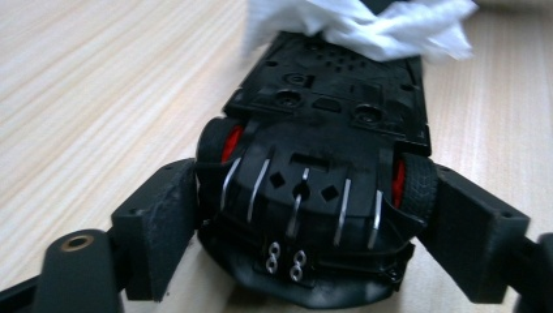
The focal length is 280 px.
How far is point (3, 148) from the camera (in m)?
0.133
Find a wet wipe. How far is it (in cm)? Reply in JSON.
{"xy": [365, 25], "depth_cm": 11.7}
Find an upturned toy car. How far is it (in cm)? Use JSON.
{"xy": [312, 196], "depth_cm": 6.8}
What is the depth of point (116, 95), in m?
0.151
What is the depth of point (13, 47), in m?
0.172
